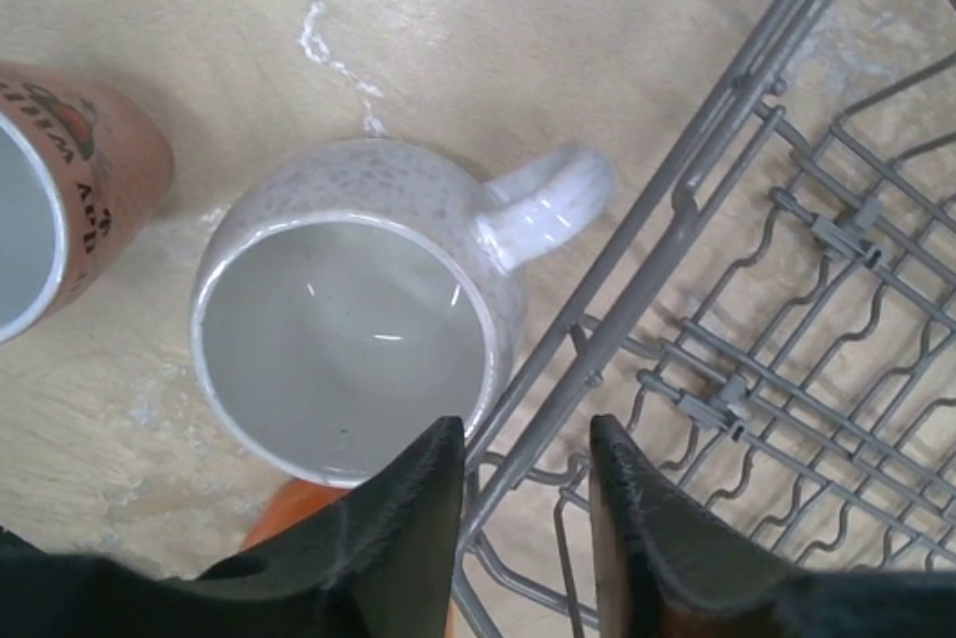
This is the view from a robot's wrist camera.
**Question:** In order to align with the white mug, should the arm translate left or right?
[1] right [2] left
**Answer:** [2]

**Question:** If we only count the gripper's forward direction, how far is the white mug from the fingertips?
[1] 9.6 cm [2] 20.5 cm
**Answer:** [1]

**Question:** Left or right: where is the dish rack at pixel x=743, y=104 relative to the jaws?
[1] left [2] right
**Answer:** [2]

